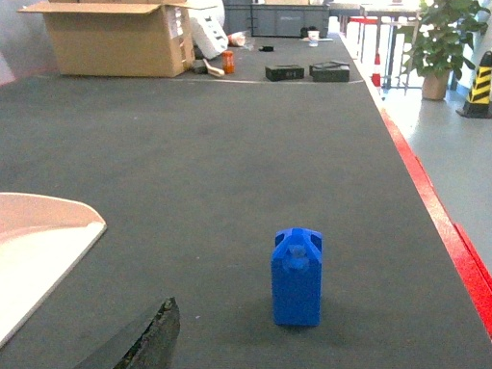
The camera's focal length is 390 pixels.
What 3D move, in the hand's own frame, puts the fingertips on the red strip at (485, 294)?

right by 19.4 cm; down by 20.9 cm; forward by 25.5 cm

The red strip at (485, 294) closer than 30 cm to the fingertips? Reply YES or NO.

NO

